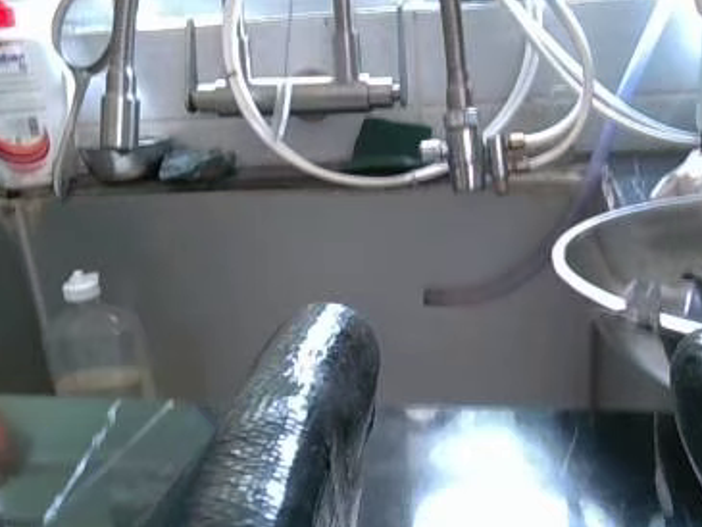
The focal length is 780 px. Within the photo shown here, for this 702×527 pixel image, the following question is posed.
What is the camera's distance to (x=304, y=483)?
0.063 meters

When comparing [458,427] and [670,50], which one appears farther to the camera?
[670,50]

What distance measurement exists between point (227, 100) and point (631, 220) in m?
0.443

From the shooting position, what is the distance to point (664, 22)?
1.937 feet

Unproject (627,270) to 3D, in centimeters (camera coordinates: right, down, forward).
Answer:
(10.7, 0.2, 29.2)

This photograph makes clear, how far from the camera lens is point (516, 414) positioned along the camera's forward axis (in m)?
0.222

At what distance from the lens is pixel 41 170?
724mm

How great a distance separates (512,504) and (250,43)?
1.904ft

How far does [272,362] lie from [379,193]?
57.2cm

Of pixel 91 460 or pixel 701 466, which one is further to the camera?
pixel 91 460

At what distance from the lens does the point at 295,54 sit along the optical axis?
0.693 meters

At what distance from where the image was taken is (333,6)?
63.5 cm

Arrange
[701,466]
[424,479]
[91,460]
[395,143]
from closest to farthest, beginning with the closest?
[701,466] < [424,479] < [91,460] < [395,143]

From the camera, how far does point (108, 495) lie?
8.15 inches

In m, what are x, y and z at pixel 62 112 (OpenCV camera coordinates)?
(-0.254, -0.133, 0.723)

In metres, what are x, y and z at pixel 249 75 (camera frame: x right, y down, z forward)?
(-0.084, -0.158, 0.678)

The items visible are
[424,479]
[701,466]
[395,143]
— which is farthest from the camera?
[395,143]

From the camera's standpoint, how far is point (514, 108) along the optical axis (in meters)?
0.638

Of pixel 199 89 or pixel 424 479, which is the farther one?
pixel 199 89

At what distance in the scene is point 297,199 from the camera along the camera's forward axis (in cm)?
66.9

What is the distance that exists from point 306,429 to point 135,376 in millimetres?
655

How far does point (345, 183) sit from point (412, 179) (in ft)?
0.178

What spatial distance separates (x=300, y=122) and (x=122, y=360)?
0.257 metres
